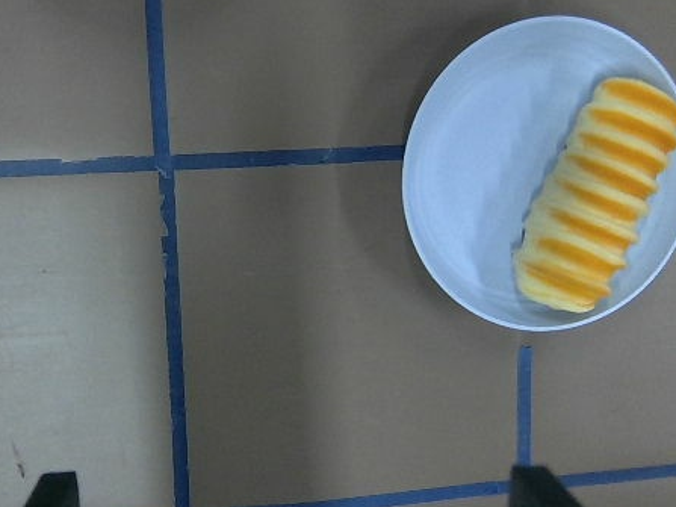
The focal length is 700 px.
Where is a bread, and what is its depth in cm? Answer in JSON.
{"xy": [595, 214], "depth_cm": 43.6}
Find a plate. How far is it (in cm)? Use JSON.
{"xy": [472, 168], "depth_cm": 46.6}
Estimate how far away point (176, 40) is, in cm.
43.5
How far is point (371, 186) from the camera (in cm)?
46.2
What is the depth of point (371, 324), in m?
0.473
